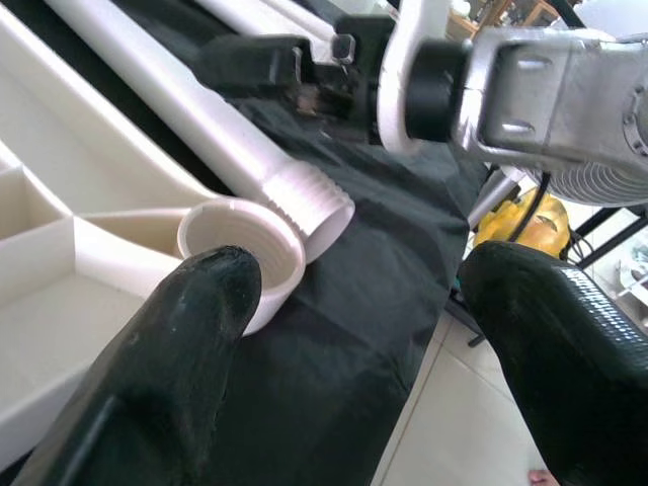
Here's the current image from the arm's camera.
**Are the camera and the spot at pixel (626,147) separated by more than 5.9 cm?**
yes

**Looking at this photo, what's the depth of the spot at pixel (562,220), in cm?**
86.3 cm

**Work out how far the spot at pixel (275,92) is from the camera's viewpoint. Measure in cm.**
18.0 cm

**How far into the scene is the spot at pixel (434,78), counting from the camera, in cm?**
16.3 cm

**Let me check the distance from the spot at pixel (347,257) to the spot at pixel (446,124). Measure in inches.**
4.4 in

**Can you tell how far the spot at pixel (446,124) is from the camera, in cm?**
16.9 cm

